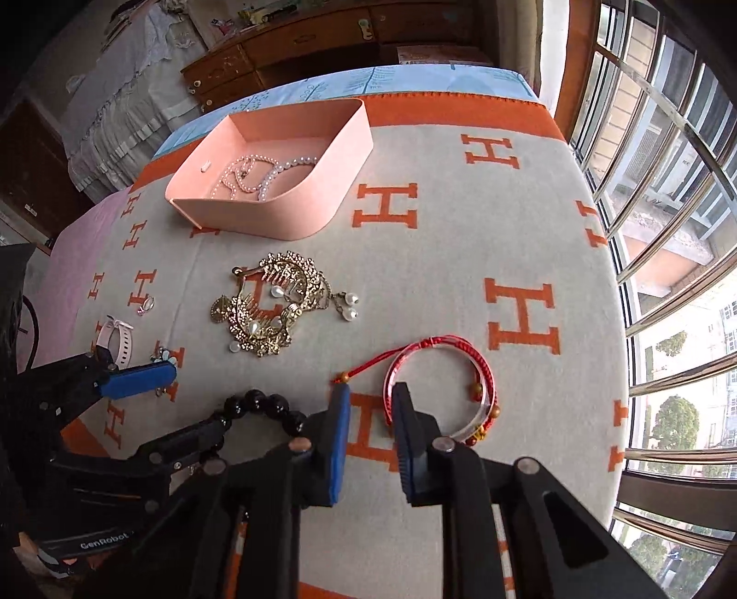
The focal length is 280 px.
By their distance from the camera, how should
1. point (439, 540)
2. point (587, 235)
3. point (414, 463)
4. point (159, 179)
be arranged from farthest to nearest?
point (159, 179) > point (587, 235) > point (439, 540) > point (414, 463)

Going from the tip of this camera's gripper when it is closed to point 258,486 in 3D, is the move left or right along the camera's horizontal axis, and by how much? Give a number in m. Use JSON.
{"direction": "left", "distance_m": 0.030}

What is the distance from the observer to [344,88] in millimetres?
279

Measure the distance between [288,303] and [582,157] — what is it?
0.86 meters

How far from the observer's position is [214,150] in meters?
0.23

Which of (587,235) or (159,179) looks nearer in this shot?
(587,235)

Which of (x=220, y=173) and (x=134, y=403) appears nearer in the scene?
(x=134, y=403)

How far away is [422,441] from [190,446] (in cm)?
11.5

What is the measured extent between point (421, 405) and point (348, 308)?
6.9 centimetres

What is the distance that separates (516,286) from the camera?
15.2cm

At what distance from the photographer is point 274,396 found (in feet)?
0.49

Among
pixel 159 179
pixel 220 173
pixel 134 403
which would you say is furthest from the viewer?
pixel 159 179

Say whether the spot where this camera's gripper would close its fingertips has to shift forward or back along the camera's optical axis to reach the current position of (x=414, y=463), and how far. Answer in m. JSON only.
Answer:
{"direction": "back", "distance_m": 0.056}

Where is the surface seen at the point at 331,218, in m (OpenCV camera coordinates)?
(-0.028, -0.072, 0.195)

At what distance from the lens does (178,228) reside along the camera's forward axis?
241 mm

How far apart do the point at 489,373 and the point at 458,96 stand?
289 millimetres

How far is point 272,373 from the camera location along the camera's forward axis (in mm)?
165

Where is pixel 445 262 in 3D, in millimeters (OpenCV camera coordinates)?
(46, -34, 166)

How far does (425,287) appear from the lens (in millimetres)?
164

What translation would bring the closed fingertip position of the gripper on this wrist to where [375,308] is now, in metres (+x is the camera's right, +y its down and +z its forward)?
(0.002, -0.042, 0.036)

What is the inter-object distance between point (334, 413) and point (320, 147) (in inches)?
9.19

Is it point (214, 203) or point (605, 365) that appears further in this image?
point (214, 203)

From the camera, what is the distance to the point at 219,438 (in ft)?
0.44

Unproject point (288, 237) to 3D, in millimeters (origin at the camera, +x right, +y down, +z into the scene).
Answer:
(-59, -57, 192)

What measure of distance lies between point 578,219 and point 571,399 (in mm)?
130

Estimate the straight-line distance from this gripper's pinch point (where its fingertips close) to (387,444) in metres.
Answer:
0.03

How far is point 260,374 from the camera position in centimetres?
16.6
